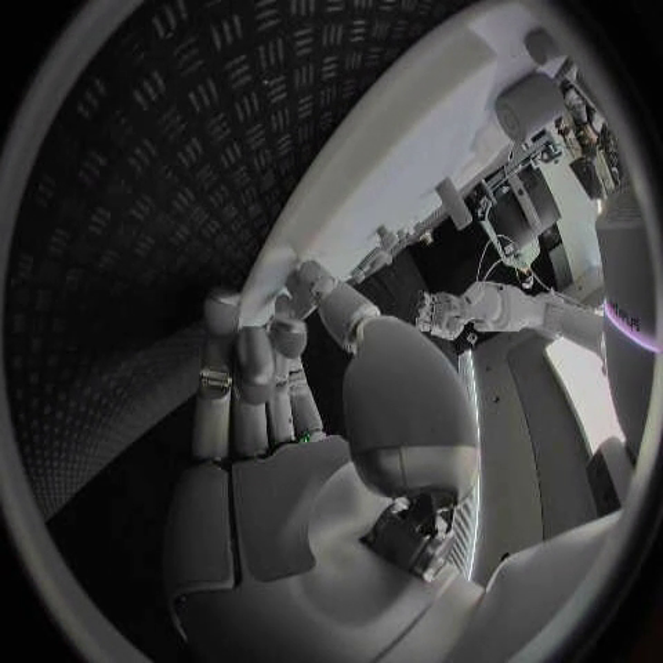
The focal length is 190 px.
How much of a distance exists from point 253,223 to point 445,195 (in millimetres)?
152

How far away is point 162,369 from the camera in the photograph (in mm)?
99

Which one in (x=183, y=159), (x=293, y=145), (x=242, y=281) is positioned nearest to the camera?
(x=183, y=159)

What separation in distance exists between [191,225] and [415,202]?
0.154m

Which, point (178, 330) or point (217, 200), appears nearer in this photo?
point (217, 200)

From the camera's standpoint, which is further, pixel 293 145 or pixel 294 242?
pixel 294 242

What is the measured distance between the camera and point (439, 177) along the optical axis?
10.7 centimetres

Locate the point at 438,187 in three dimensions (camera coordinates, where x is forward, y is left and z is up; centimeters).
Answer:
(12.3, -9.5, 9.8)

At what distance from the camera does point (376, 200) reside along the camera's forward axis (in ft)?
0.257

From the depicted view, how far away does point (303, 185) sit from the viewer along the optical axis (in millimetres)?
65

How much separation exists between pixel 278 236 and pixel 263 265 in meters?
0.018

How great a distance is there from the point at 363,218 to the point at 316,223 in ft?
0.109

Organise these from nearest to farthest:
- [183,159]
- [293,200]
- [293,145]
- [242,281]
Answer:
[183,159]
[293,145]
[293,200]
[242,281]

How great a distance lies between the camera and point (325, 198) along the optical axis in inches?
2.52

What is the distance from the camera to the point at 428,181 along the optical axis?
10.0 cm

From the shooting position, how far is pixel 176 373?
0.405 ft

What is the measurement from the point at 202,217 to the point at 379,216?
93 mm

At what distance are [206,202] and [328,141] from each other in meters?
0.046

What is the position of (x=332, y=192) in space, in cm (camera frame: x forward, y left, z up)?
(6.2, -0.2, 4.1)

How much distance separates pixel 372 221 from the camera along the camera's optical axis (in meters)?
0.102

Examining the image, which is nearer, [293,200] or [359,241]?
[293,200]

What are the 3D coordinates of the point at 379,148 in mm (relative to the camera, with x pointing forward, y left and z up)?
(49, -17, 48)

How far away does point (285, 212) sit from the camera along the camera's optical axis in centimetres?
7.4
